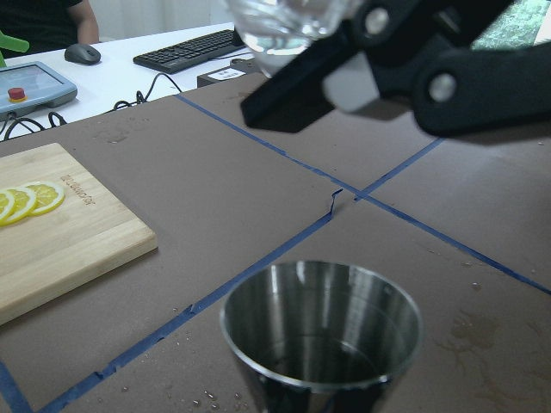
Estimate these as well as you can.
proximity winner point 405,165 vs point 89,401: point 89,401
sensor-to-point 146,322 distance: 0.329 m
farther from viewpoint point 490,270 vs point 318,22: point 490,270
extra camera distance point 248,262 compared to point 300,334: 0.262 m
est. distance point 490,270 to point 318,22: 0.397 m
